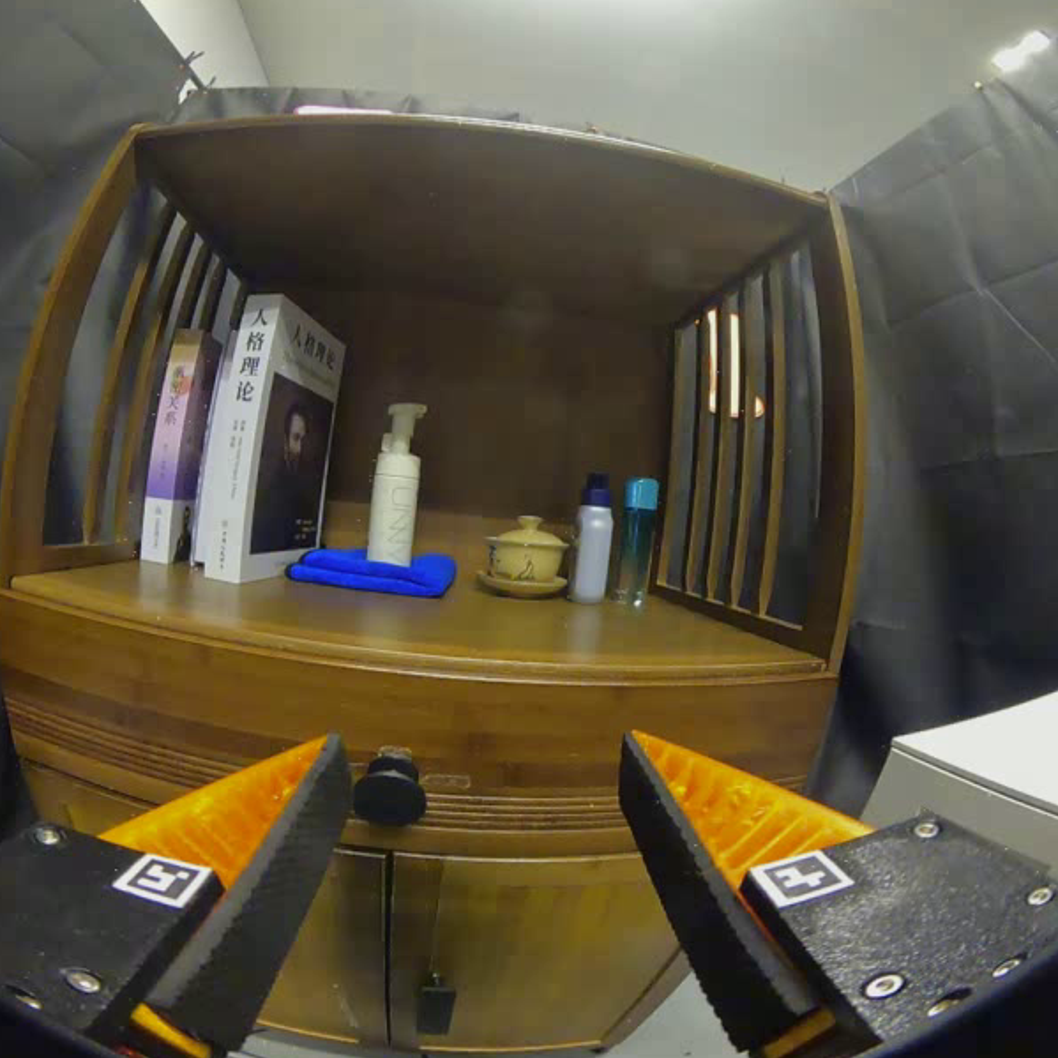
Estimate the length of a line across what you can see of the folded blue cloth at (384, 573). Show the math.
Actual size ~ 14.5 cm
Endpoints: (290, 567), (454, 578)
Size in the image = sqrt((454 - 290)**2 + (578 - 567)**2) = 164 px
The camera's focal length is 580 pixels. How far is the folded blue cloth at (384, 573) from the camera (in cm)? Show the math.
Distance = focal length * actual size / size in the image = 580 * 14.5 / 164 = 51.3 cm
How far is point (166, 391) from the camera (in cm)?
45.8
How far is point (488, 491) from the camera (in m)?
0.656
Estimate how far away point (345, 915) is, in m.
0.265
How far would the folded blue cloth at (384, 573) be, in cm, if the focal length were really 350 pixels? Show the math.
Distance = focal length * actual size / size in the image = 350 * 14.5 / 164 = 30.9 cm
